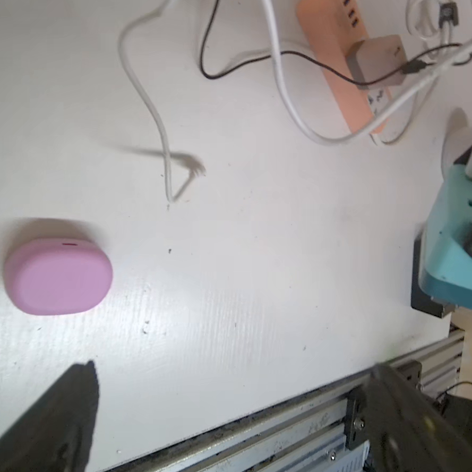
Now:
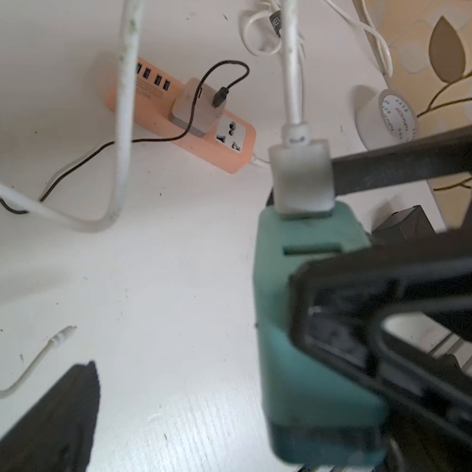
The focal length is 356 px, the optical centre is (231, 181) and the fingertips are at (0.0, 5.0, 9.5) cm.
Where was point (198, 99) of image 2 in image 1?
[390, 58]
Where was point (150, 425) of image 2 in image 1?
[228, 308]
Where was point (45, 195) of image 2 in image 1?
[229, 71]
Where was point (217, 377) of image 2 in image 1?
[281, 297]
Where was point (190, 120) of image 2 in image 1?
[363, 71]
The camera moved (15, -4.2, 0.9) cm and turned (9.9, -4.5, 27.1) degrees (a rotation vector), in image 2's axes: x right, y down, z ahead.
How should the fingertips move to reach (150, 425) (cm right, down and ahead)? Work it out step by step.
In image 1: (228, 308)
Lens distortion: small
With the camera's turn undone = (228, 308) rotated by (-9.9, 4.5, -27.1) degrees = (335, 361)
Shift in x = 335 - 150 = 185 px
Pixels from centre = 335 - 231 = 104 px
Depth = (focal length * move right - pixels from centre * move ahead) / shift = (356 * 15 - 104 * 0.9) / 185 = (5340 - 93.6) / 185 = 5246.4 / 185 = 28.4 cm
Right of the camera ~ -6.5 cm
Down from the camera ~ 18.3 cm
Offset = (right, down, depth) - fingertips = (-6.5, 18.3, 28.4) - (0.0, 5.0, 9.5) = (-6.5, 13.3, 18.9) cm
Between the fingers? no
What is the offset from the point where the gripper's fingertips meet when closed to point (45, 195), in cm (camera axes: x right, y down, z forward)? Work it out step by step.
In image 1: (229, 71)
Lens distortion: small
With the camera's turn undone = (229, 71) rotated by (-9.9, 4.5, -27.1) degrees = (222, 140)
Shift in x = 222 - 45 = 177 px
Pixels from centre = 222 - 231 = -9 px
Depth = (focal length * move right - pixels from centre * move ahead) / shift = (356 * 15 - (-9) * 0.9) / 177 = (5340 - (-8.1)) / 177 = 5348.1 / 177 = 30.2 cm
Right of the camera = (x - centre x) * depth / focal length = (45 - 231) * 30.2 / 356 = -15.8 cm
Down from the camera = (y - centre y) * depth / focal length = (195 - 181) * 30.2 / 356 = 1.2 cm
Offset = (right, down, depth) - fingertips = (-15.8, 1.2, 30.2) - (0.0, 5.0, 9.5) = (-15.8, -3.8, 20.7) cm
Between the fingers? no
